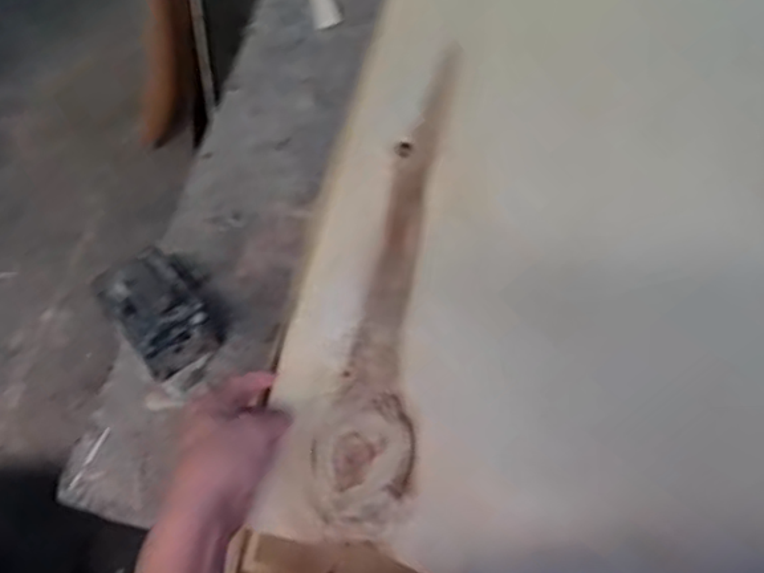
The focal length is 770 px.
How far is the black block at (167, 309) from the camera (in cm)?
72.9
